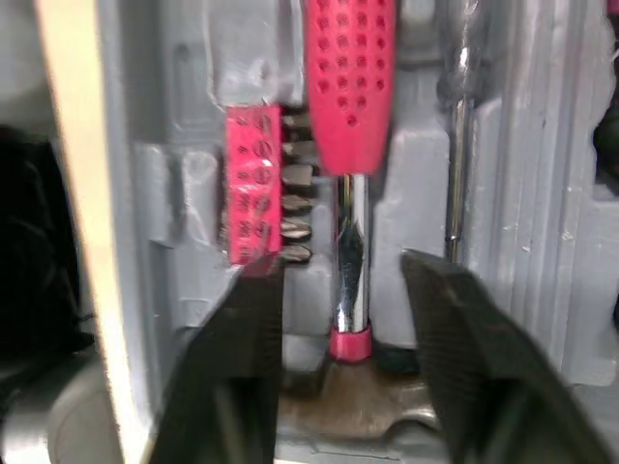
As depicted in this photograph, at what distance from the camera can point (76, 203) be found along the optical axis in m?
0.13

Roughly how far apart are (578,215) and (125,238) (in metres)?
0.12

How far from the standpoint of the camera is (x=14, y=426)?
0.729 feet

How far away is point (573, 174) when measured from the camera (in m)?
0.09

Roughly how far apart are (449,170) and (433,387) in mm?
54

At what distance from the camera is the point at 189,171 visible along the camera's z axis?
0.364 ft

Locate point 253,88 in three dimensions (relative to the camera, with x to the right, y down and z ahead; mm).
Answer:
(-15, -39, 102)

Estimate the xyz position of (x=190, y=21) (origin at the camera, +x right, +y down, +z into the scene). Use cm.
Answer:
(-3.5, -6.1, 10.8)

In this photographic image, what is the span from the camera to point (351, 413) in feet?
0.34

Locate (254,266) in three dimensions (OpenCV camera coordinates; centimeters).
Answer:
(-1.3, 0.8, 8.8)

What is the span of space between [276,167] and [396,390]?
69 millimetres

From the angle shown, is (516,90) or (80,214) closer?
(516,90)

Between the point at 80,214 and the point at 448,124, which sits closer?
the point at 448,124

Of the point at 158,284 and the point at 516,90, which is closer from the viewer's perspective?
the point at 516,90

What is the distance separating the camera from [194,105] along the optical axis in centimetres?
11.0

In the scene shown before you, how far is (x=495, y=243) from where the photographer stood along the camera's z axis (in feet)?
0.32

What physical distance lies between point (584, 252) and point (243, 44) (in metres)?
0.10

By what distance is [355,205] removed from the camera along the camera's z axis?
0.10 m

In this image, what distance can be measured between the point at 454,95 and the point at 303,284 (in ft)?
0.21

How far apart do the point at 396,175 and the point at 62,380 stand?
0.25m

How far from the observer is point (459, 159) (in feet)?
0.32
